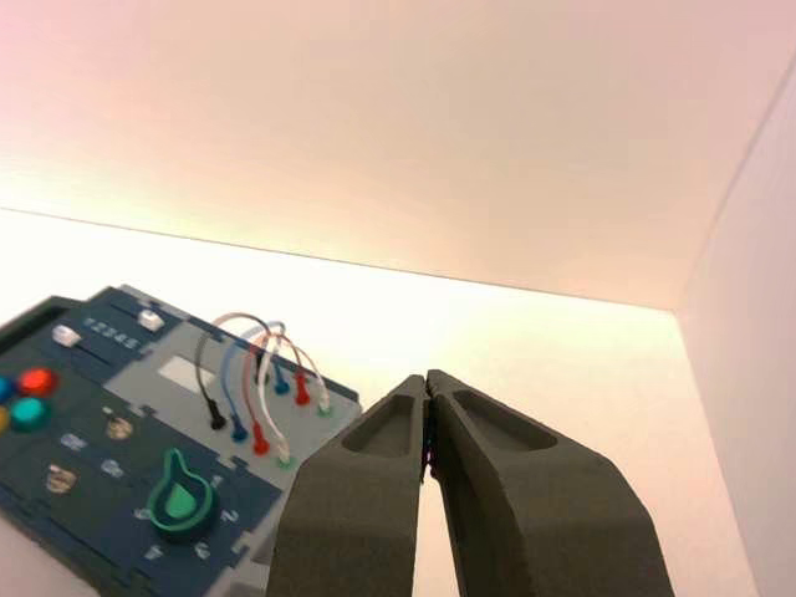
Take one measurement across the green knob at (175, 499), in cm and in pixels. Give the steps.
True size ≈ 4.9 cm
Edges: (159, 481), (205, 532)
Size in the image = √((205 - 159)² + (532 - 481)²) = 69 px
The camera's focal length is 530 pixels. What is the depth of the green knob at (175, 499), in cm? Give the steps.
Distance from the camera = focal length × true size / size in the image = 530 × 4.9 / 69 = 37.6 cm
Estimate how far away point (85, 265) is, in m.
0.724
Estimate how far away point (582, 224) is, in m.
0.647
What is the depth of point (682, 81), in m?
0.533
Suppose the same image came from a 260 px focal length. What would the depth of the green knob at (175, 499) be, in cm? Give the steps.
Distance from the camera = focal length × true size / size in the image = 260 × 4.9 / 69 = 18.5 cm
